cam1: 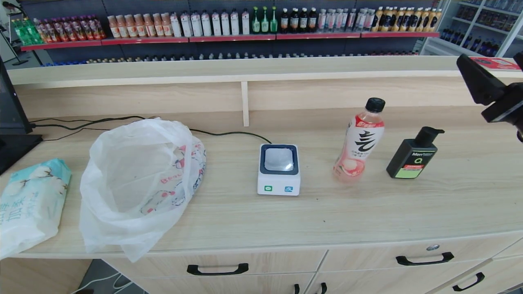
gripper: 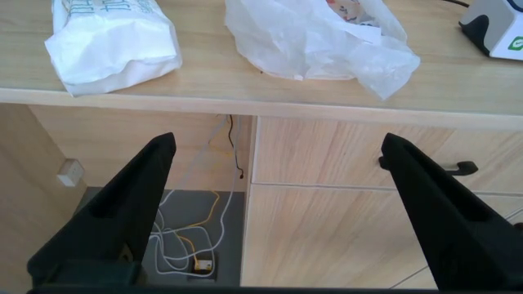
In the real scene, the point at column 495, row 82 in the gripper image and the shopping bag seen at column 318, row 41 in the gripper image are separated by 25.2 centimetres, point to point.
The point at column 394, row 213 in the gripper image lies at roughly 44.6 centimetres from the camera.
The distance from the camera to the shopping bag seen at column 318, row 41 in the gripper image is 22.9 centimetres.
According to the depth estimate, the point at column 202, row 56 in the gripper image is 32.9 centimetres from the camera.
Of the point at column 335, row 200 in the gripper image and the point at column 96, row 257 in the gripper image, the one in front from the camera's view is the point at column 96, row 257 in the gripper image.
